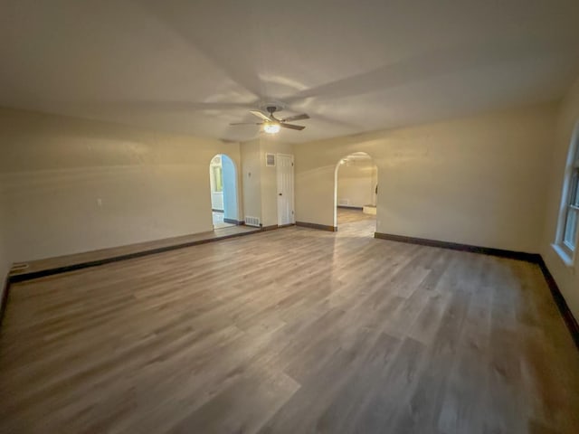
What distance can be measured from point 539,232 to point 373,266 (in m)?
2.85

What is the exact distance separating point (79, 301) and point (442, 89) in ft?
17.4

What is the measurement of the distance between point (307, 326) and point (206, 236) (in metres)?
4.21

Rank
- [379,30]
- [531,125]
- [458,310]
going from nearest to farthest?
[379,30] < [458,310] < [531,125]

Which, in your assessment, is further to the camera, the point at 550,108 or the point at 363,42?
the point at 550,108

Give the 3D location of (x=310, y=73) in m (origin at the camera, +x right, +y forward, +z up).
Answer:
(0.24, 2.69, 1.61)

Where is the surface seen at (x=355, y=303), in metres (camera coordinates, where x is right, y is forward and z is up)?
(0.76, 2.78, -1.00)

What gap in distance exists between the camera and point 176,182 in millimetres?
5695

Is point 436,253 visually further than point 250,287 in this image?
Yes

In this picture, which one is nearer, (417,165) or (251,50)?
(251,50)

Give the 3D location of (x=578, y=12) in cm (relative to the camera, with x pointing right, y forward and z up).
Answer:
(212, 175, 150)

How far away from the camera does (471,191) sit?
4539 mm

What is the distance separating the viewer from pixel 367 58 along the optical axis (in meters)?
2.39

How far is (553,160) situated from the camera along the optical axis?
376cm

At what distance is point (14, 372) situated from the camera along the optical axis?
1.79m

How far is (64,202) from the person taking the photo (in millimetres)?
4305

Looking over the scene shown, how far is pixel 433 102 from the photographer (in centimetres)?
366

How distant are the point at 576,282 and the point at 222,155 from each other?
7.07 metres

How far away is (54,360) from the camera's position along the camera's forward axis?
1.93 metres

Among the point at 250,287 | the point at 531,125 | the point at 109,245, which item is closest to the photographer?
the point at 250,287

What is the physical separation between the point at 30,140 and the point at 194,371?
483 cm

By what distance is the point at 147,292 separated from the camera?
10.2ft

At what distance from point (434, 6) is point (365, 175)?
983 cm
